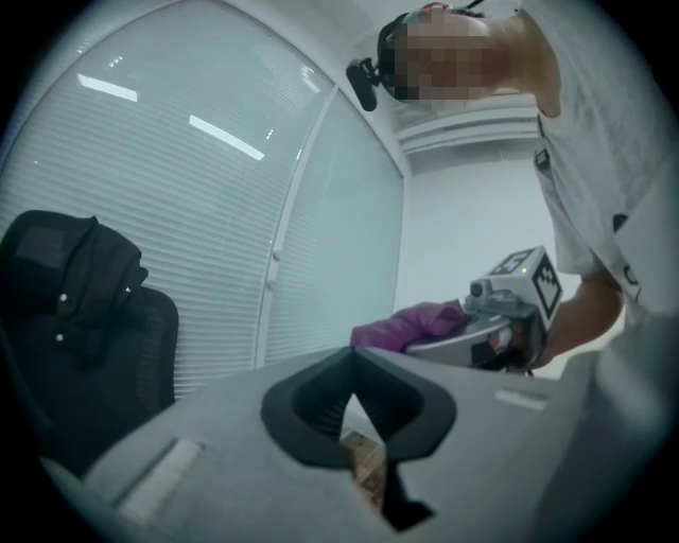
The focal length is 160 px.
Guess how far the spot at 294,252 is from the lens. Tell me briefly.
2.1 feet, roughly.

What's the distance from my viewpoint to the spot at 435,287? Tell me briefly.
Approximately 4.2 feet.

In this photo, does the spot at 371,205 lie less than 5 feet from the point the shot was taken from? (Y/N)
Y

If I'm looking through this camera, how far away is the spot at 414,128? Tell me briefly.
Roughly 4.0 feet from the viewpoint.

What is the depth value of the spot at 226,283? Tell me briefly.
It's 1.5 feet away.

